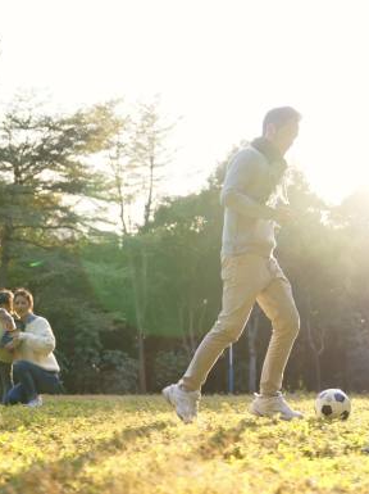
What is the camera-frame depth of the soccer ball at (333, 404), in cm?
793.0
